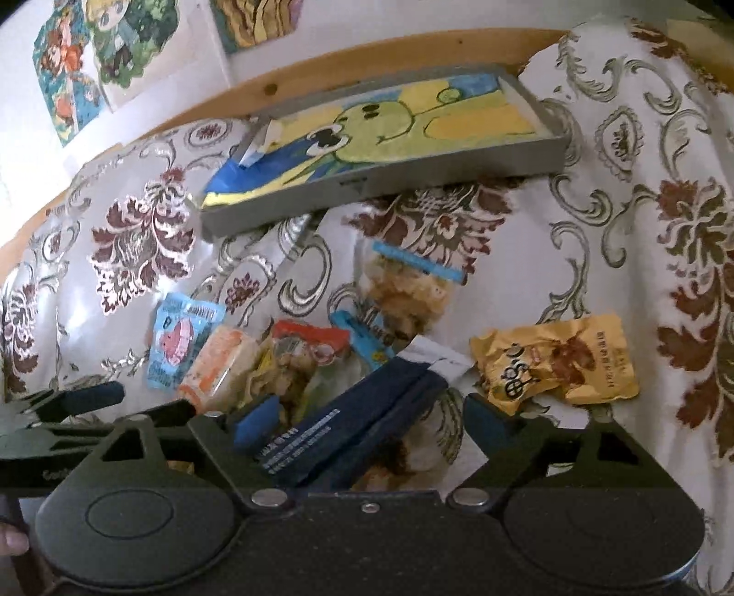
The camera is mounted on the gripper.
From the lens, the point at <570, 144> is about 247 mm away.
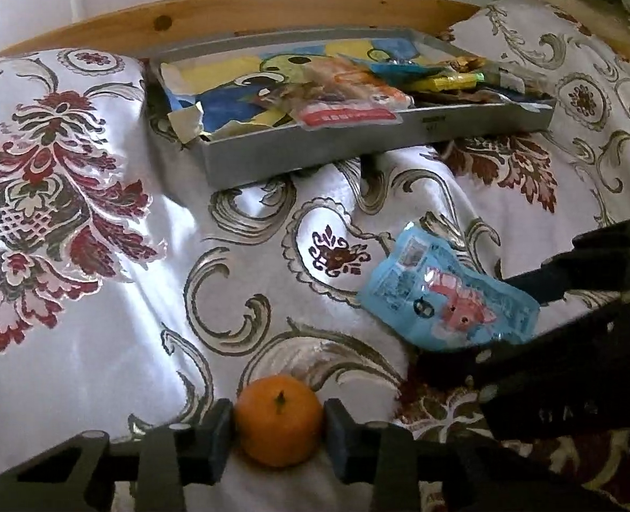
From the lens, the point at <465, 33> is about 438 mm away.
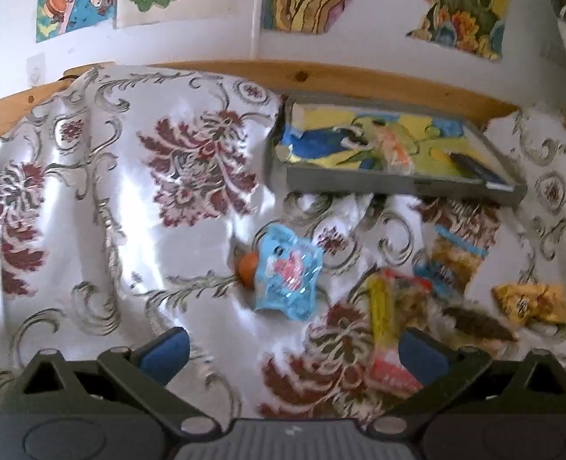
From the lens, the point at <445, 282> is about 319 mm away.
